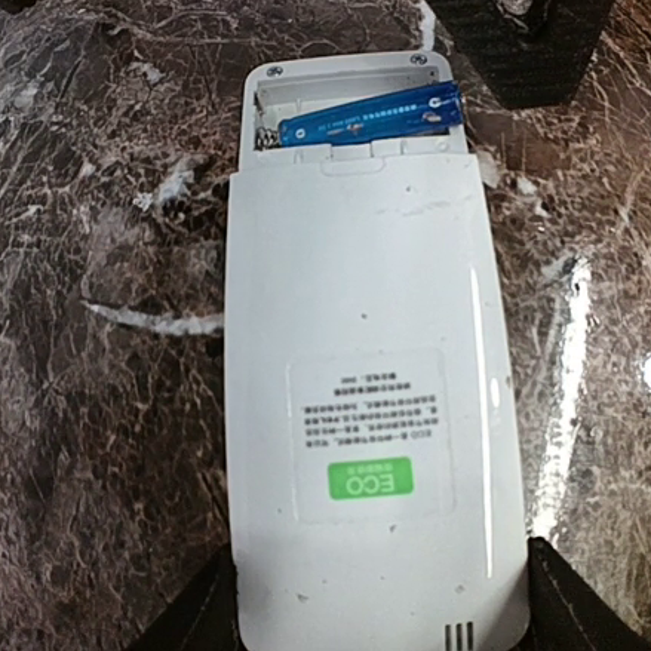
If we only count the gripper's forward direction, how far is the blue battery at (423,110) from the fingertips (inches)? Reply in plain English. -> 2.1 inches along the approach axis.
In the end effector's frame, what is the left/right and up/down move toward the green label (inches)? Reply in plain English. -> 0.1 inches to the left and 0.9 inches up, then it's aligned.
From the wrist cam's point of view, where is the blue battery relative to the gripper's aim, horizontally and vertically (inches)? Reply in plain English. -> Move 0.3 inches to the right and 3.2 inches up to align with the blue battery.
